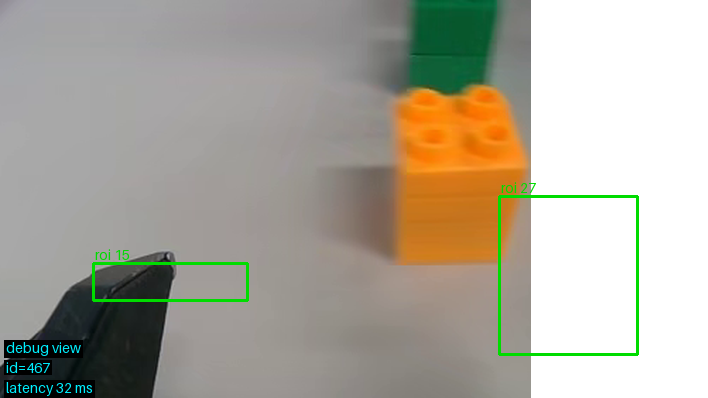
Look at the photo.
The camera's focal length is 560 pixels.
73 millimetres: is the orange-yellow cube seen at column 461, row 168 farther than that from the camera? Yes
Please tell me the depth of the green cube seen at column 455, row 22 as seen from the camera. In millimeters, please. Estimated at 187 millimetres.
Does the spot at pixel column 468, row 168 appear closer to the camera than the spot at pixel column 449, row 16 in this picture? Yes
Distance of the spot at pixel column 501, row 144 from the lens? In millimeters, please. It's about 133 millimetres away.
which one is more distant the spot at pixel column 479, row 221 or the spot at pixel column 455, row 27 The spot at pixel column 455, row 27 is further.
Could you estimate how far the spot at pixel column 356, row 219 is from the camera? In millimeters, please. 169 millimetres.
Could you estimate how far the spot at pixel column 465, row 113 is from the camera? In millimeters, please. Depth: 146 millimetres.
